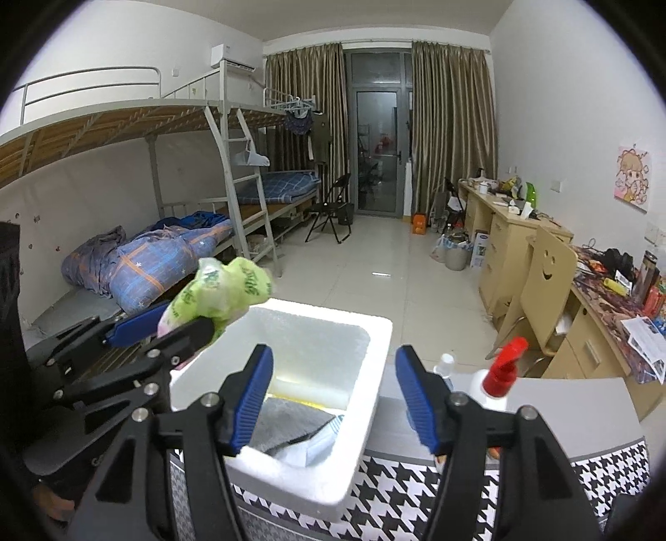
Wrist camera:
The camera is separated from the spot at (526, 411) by 6.1 centimetres.
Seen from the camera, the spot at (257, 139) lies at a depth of 322.7 centimetres.
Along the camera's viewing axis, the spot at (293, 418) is 25.1 centimetres out.
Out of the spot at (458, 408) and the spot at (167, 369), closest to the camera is the spot at (458, 408).
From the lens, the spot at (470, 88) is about 227.0 centimetres away.
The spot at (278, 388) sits 31.0 centimetres from the camera.
